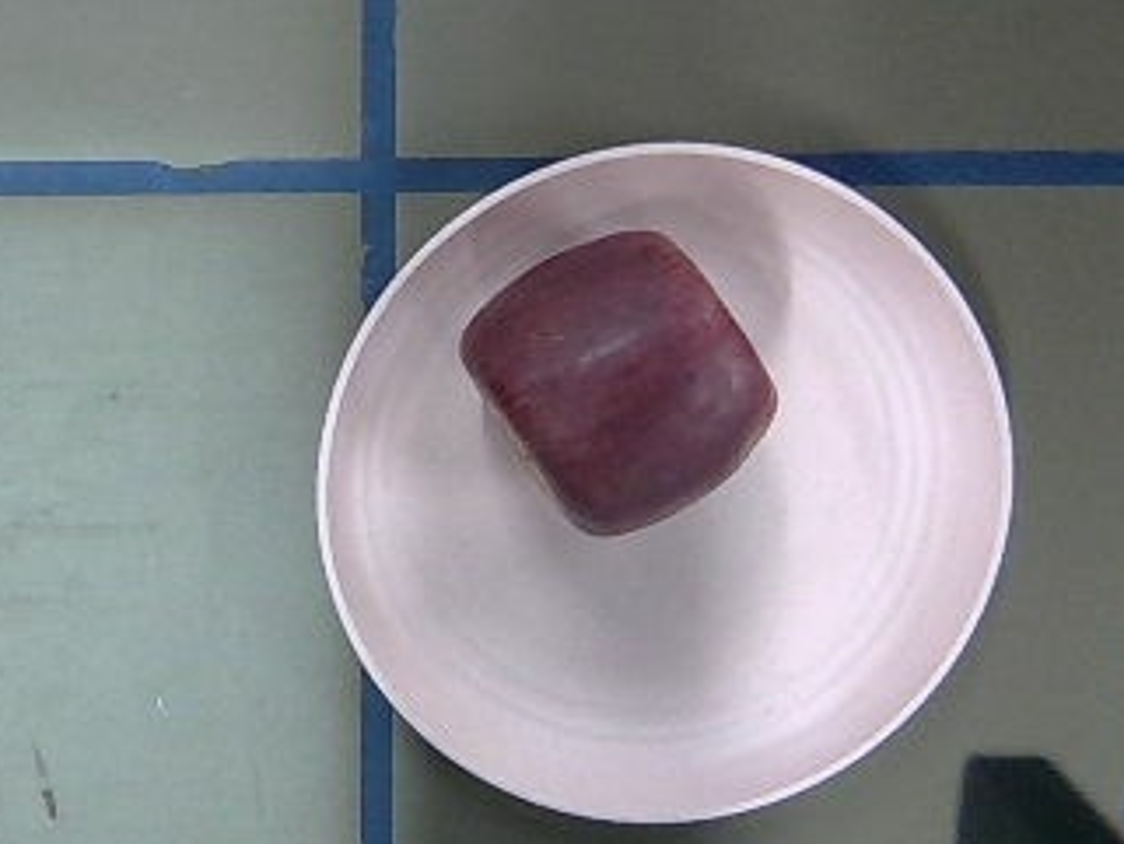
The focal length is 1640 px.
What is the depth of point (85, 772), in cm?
50.5
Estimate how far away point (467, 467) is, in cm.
48.2
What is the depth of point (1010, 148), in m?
0.471
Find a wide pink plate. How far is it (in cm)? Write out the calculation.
Position in the image: (688, 667)
Endpoints: (320, 483), (1010, 483)
Apparent size = 1010 - 320 = 690 px
True size ≈ 19.4 cm
Distance from the camera = focal length * true size / apparent size = 1640 * 19.4 / 690 = 46.1 cm
